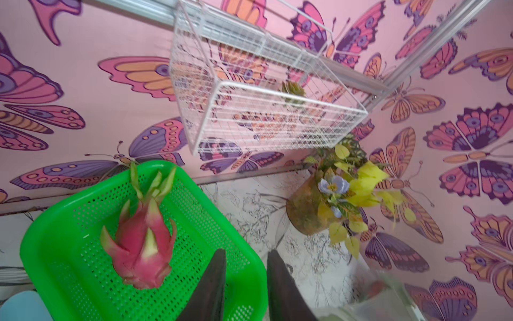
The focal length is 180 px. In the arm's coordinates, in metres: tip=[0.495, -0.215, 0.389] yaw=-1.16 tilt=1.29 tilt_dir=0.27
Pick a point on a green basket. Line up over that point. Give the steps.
Green basket: pixel (69, 264)
Spot straight below the gripper: below the picture
Offset right in the picture ≈ -0.178 m
Offset up in the picture ≈ 0.070 m
Picture right, in the arm's axes = (cos(yaw), sin(yaw)) = (cos(-1.16), sin(-1.16)) = (0.399, -0.917)
Picture up, in the arm's axes = (-sin(yaw), cos(yaw)) = (0.917, 0.399)
Move = offset right * picture right + offset up * picture up = -0.178 * (0.399, -0.917) + 0.070 * (0.917, 0.399) = (-0.007, 0.191) m
Goal = tip + move = (0.495, -0.215) + (-0.007, 0.191) = (0.488, -0.024) m
Distance to move = sqrt((-0.007)^2 + 0.191^2) = 0.191 m
Lined up already (within 0.02 m)? 0.191 >= 0.02, so no
